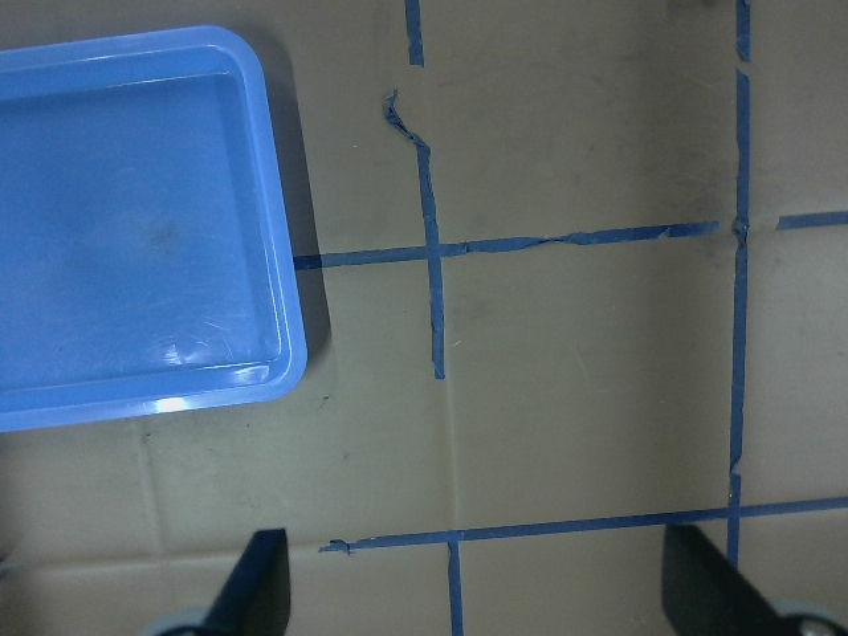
**How do I get my jaws over to the tray at (134,239)? Need all three directions. Reply in plain English.**
In the tool frame, the tray at (134,239) is offset from the fingertips by 0.234 m left, 0.089 m up and 0.313 m forward.

